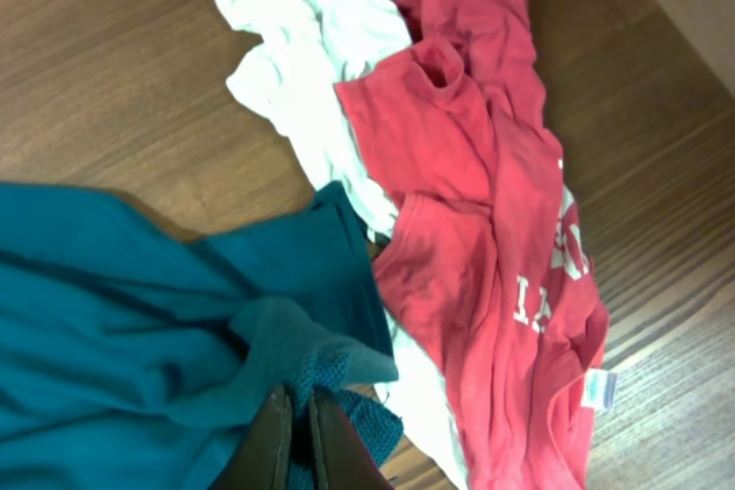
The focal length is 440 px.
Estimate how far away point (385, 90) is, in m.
0.385
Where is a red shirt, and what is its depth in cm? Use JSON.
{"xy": [485, 274], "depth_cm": 36.0}
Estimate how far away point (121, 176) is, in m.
0.436
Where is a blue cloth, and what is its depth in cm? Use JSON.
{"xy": [86, 346], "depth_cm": 39.2}
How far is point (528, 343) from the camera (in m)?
0.373
